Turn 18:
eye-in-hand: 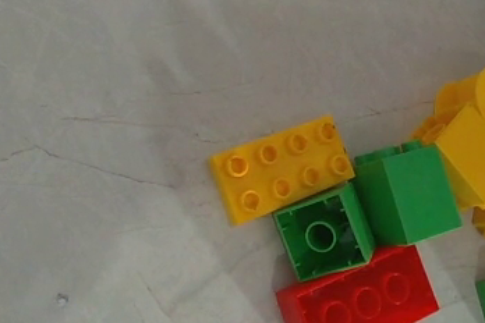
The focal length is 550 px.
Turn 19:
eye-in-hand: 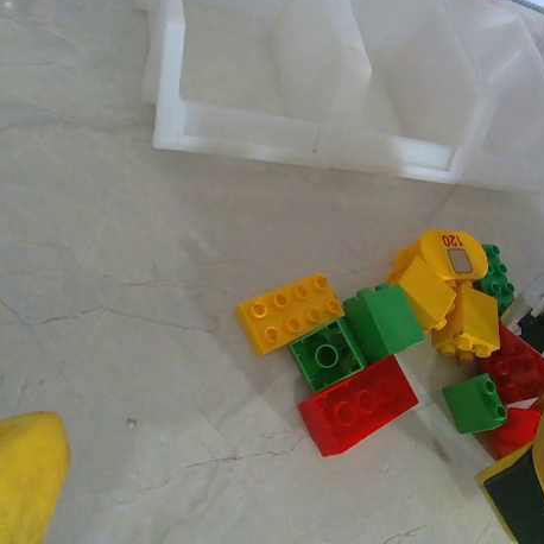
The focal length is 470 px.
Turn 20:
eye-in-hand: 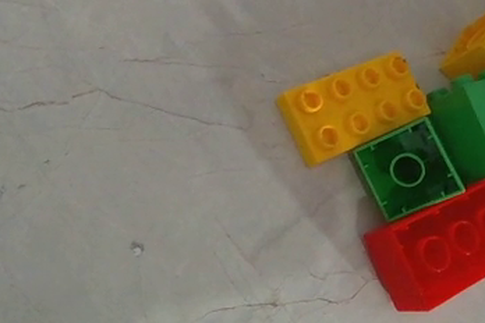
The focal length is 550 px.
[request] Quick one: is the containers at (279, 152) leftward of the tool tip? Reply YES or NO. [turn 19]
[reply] YES
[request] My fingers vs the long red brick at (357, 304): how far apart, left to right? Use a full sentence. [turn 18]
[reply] In the left-right direction, the long red brick at (357, 304) is displaced from the claw by 54 mm right.
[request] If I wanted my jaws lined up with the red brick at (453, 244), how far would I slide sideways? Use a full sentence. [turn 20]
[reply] The TCP must translate sideways to align with the red brick at (453, 244), by 86 mm right.
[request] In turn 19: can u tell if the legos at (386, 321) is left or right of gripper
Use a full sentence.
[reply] Aligning the TCP with the legos at (386, 321) requires a shift to the right.
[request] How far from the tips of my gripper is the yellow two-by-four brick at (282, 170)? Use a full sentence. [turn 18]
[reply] The yellow two-by-four brick at (282, 170) sits 152 mm from the gripper's fingertips.
